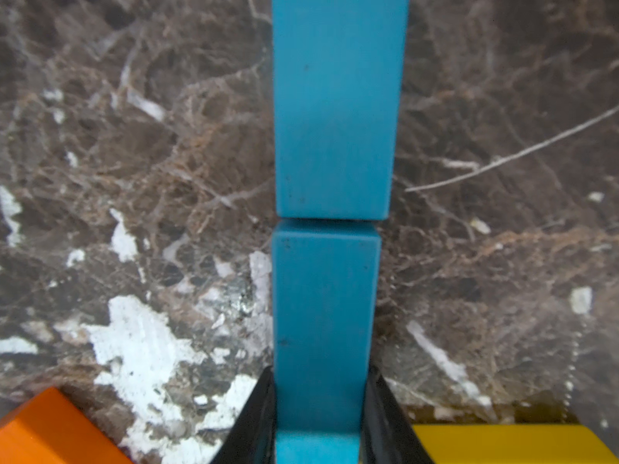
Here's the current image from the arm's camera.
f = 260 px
<question>I'd like the distance from the camera to the spot at [575, 203]. Use millimetres.</question>
<answer>76</answer>
<question>Depth to the spot at [260, 219], please. Use millimetres.</question>
<answer>83</answer>
<question>Camera-to-spot at [165, 357] range in millimetres?</question>
<answer>100</answer>
<question>For the spot at [534, 95] and the spot at [25, 293], which is farther from the camera?</question>
<answer>spot at [25, 293]</answer>
<question>What's the spatial distance between the spot at [460, 109] and the spot at [575, 203] in millimetres?</question>
<answer>46</answer>
<question>Can you tell if the spot at [259, 282] is more than 120 mm away from the camera? (Y/N)</question>
<answer>N</answer>
<question>I'd like the distance from the camera to the spot at [460, 109]. Use millimetres.</question>
<answer>71</answer>
<question>Please estimate how far the spot at [259, 282] lies from the spot at [165, 357]. Use millimetres.</question>
<answer>48</answer>
